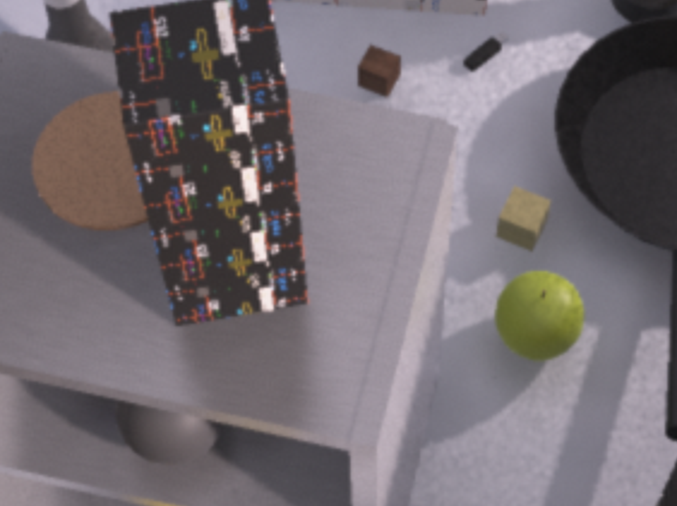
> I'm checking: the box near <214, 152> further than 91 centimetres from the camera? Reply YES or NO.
NO
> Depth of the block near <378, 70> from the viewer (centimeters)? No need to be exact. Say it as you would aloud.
one hundred thirty-two centimetres
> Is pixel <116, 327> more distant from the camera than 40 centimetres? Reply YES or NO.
YES
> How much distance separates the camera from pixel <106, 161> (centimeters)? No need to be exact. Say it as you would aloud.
eighty-eight centimetres
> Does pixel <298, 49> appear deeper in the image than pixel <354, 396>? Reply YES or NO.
YES
